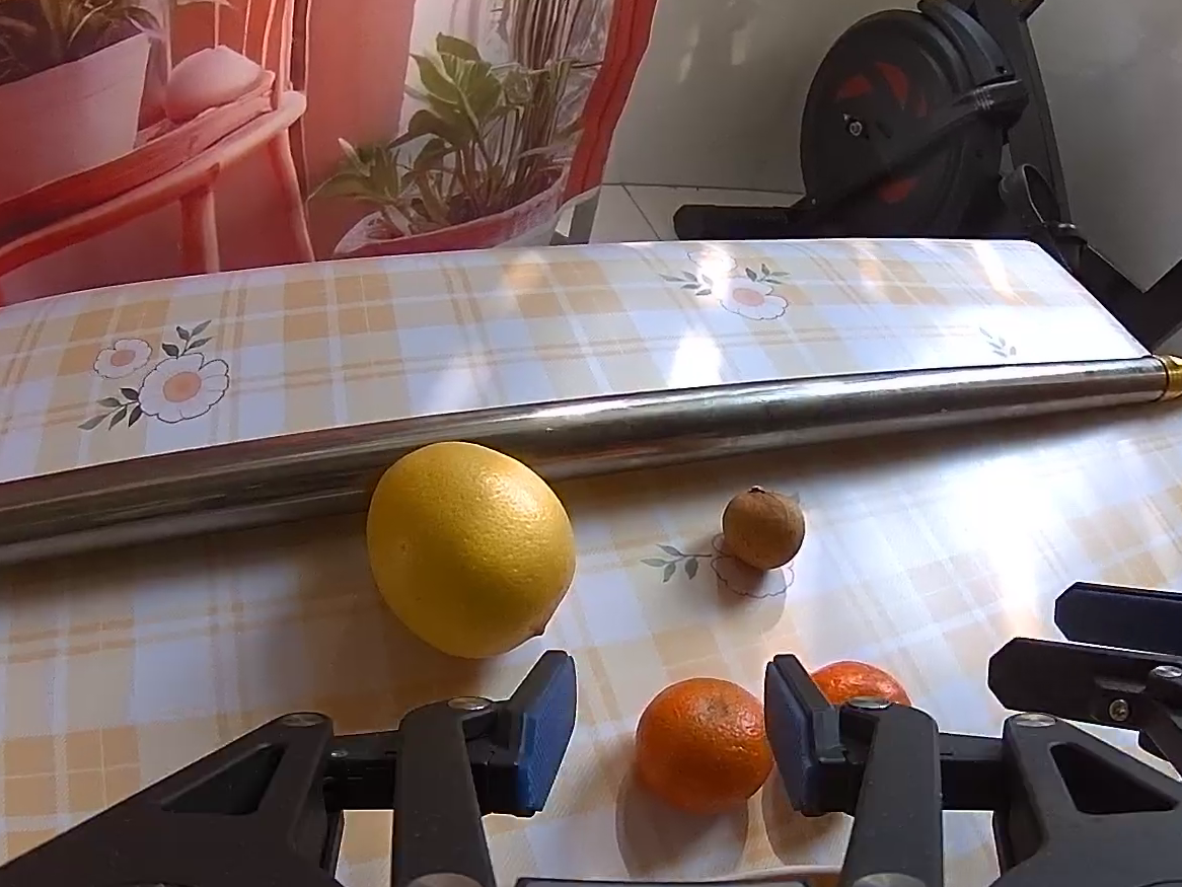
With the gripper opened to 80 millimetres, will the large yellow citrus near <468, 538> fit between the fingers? Yes.
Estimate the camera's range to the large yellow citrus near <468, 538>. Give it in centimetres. 18.4
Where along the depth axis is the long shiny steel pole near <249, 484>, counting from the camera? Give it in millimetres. 207
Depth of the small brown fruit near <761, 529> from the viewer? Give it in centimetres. 24.9
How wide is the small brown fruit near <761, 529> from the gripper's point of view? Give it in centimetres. 2.8
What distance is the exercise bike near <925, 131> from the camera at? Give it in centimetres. 103.1
